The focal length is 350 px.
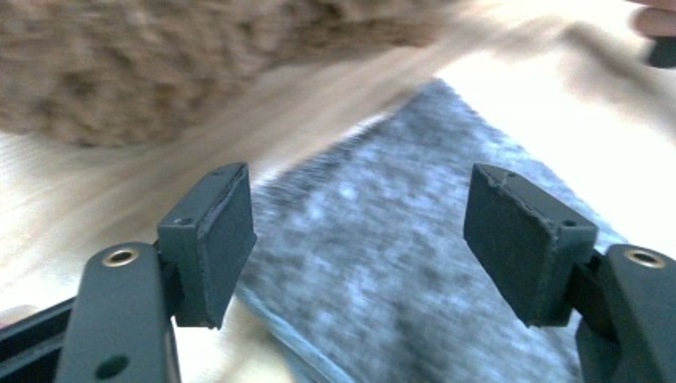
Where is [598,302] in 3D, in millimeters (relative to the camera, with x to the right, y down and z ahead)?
(49, 21, 64)

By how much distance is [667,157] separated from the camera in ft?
0.72

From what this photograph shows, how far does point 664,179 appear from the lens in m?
0.21

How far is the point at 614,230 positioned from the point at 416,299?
0.405 feet

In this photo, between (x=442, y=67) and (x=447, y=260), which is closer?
(x=447, y=260)

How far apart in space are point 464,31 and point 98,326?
0.866 ft

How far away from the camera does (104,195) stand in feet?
0.45

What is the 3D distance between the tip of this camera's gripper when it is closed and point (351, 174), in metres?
0.04

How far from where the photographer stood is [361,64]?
0.20 m

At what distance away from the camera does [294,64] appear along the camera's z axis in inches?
7.51

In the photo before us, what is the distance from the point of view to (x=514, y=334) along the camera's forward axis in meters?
0.14

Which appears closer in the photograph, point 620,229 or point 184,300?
point 184,300

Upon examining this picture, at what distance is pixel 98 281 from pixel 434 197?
12.7 centimetres

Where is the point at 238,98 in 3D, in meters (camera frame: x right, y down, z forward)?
(-0.050, -0.047, 0.172)

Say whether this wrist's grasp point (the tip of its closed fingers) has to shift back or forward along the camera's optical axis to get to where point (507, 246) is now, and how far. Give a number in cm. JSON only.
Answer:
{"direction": "back", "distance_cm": 2.8}

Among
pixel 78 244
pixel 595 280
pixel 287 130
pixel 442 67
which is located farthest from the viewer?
pixel 442 67

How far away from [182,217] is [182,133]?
3.89 inches

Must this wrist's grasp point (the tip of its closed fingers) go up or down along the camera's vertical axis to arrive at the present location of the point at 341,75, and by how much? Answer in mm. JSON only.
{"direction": "up", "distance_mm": 67}

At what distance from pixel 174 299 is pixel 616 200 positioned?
226 mm

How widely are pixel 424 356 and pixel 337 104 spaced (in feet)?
0.41

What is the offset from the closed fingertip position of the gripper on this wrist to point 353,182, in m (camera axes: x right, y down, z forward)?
(-0.004, -0.006, 0.033)

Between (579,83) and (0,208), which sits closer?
(0,208)

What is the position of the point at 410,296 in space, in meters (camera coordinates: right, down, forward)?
(0.029, 0.041, 0.138)

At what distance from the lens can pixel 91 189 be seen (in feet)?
0.45

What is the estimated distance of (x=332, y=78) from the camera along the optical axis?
0.631 feet

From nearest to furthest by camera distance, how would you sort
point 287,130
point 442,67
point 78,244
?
point 78,244
point 287,130
point 442,67

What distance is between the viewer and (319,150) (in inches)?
6.57
